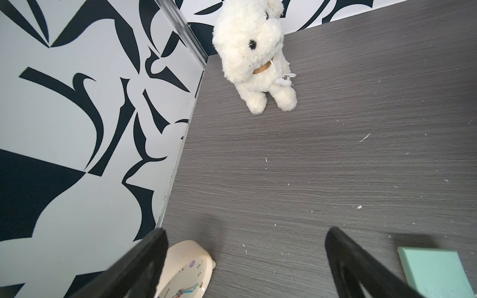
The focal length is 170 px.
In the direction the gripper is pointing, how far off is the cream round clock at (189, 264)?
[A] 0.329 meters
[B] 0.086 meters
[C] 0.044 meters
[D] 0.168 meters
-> [B]
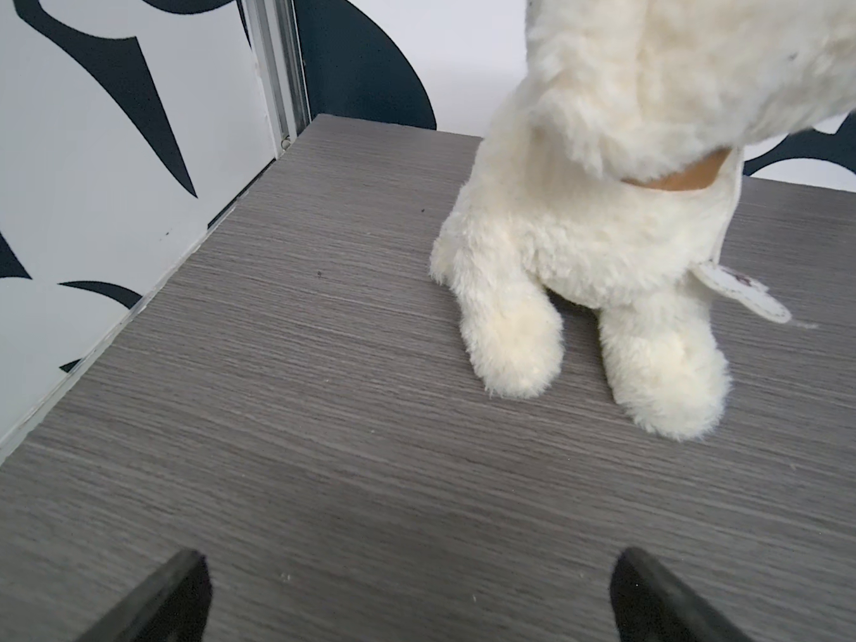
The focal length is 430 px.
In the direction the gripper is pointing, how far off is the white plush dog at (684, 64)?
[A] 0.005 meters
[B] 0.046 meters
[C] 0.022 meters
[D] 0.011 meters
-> [B]
